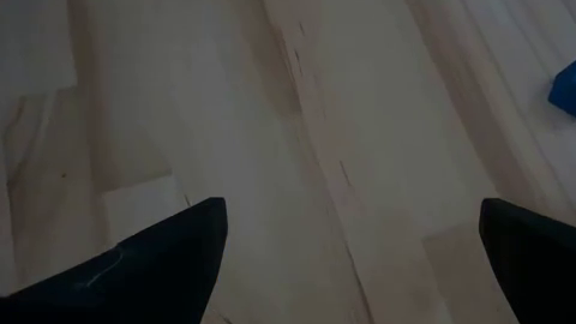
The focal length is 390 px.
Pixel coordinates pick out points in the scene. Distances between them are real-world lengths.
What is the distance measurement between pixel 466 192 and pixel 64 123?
26.7 cm

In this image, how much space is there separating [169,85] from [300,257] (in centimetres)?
14.4

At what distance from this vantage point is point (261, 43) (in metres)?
0.285

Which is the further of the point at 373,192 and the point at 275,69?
the point at 275,69

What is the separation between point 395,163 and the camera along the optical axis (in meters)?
0.261

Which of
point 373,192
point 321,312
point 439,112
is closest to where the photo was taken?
point 321,312

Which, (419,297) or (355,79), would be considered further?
(355,79)

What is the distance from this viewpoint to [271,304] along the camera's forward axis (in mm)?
230

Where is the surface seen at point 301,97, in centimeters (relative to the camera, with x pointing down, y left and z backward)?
(-4.5, -1.0, -27.3)

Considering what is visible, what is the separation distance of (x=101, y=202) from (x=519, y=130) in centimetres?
28.8

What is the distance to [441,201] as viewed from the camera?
254mm

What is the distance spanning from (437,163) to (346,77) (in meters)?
0.089

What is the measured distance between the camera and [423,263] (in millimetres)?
241

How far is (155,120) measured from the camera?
0.860ft

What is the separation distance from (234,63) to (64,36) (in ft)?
0.387

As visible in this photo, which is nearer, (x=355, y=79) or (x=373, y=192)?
(x=373, y=192)

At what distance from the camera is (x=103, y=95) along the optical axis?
266 mm

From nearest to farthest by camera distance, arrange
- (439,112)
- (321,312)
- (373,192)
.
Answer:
1. (321,312)
2. (373,192)
3. (439,112)

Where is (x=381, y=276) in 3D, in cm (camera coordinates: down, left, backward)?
(7.0, -5.7, -23.7)

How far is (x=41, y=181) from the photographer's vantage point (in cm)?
24.7

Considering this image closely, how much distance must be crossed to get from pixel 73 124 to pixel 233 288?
14.6cm

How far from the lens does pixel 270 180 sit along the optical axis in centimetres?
25.3

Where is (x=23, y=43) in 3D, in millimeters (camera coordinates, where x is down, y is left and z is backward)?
(-80, 179, -275)
